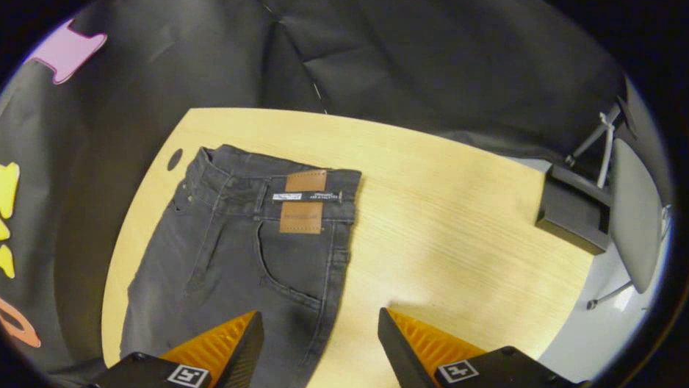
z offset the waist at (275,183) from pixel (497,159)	53 millimeters
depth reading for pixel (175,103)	452 millimeters
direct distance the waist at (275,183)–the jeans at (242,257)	93 millimeters
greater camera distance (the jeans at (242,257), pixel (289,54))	Pixel (289,54)
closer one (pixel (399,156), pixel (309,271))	Pixel (309,271)
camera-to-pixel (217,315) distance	188 millimeters
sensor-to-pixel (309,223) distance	202 millimeters
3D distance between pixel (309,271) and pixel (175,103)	595 millimeters
